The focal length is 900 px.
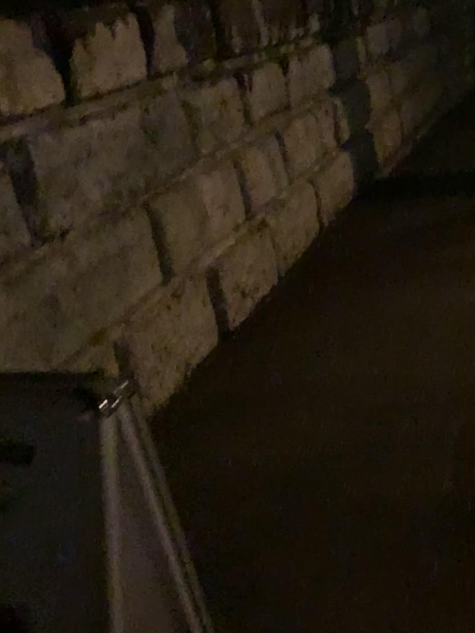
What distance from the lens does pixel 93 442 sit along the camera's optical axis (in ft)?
3.37

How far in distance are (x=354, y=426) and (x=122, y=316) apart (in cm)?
105

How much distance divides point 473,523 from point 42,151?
200cm

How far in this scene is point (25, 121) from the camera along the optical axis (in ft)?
10.7

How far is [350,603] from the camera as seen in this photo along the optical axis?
244 cm

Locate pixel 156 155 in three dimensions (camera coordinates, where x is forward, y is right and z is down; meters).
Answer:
(4.21, -0.38, -0.75)

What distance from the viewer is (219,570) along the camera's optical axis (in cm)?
269

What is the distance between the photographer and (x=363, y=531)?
9.16ft

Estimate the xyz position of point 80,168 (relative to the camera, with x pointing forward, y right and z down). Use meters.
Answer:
(3.59, -0.62, -0.58)

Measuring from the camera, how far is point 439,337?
431cm

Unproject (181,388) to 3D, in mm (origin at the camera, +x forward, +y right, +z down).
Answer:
(4138, -254, 328)

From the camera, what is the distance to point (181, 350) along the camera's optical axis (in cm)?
427

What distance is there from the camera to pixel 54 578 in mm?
1029

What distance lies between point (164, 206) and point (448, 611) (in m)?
2.46

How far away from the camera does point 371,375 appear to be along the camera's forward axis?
4002 mm
